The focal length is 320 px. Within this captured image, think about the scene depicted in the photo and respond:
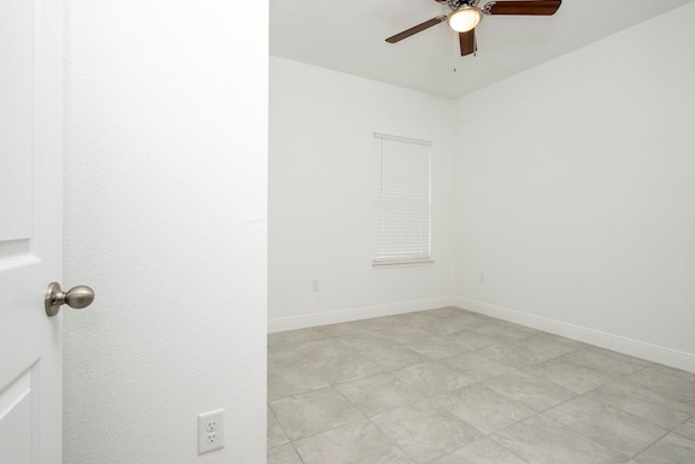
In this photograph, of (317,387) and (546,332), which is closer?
(317,387)

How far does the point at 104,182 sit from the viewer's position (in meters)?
0.89

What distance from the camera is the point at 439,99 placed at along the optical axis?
436 cm

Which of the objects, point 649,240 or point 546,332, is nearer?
point 649,240

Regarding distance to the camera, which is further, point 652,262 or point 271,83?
point 271,83

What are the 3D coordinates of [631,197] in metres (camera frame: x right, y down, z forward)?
(2.51, -0.31, 2.78)

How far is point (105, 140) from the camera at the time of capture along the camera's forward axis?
2.89ft

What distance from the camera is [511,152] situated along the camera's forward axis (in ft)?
12.3

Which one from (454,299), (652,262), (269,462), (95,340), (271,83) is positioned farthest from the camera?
(454,299)

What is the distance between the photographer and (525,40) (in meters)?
2.96

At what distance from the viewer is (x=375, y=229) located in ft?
13.1

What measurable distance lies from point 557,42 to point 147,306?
12.7 ft

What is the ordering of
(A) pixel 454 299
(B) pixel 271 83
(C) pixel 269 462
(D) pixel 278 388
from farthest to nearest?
(A) pixel 454 299, (B) pixel 271 83, (D) pixel 278 388, (C) pixel 269 462

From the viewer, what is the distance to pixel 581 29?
2.79m

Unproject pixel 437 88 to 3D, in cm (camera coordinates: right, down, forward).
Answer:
(117, -186, 410)

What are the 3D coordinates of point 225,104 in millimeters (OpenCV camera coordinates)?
(-379, -400, 1008)

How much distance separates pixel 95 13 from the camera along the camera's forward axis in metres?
0.85

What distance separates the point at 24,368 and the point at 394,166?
3854 mm

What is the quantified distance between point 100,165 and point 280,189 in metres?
2.57

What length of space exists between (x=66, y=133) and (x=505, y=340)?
348cm

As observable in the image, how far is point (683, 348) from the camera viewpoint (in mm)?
2477

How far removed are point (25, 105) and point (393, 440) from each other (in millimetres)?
1881

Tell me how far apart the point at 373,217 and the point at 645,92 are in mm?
2763
